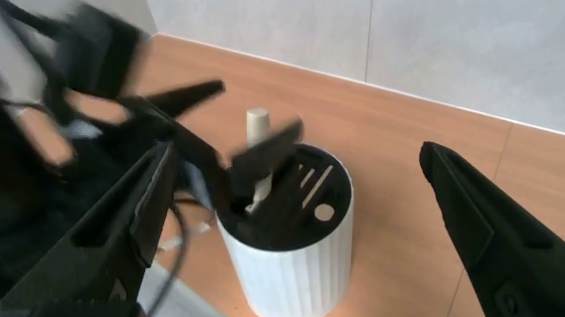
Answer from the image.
Q: At what distance from the camera does the ribbed white holder located at 293,248 appear?
A: around 292 mm
Q: Please tell me the depth of the point at 338,40 as seen from the camera.
A: around 743 mm
Q: Work out how far the point at 304,173 is from the camera's viewpoint.
A: around 354 mm
Q: Find the distance between the point at 310,240 and the camera.
A: around 297 mm
Q: please estimate depth for the point at 524,181
A: around 547 mm
Q: Give me the depth of the point at 557,120.
A: around 596 mm
Q: Tell me if the point at 524,294 is nearer to the camera than 98 mm. Reply YES or NO.
A: YES
Q: Need depth of the point at 371,18 from the camera.
A: around 666 mm
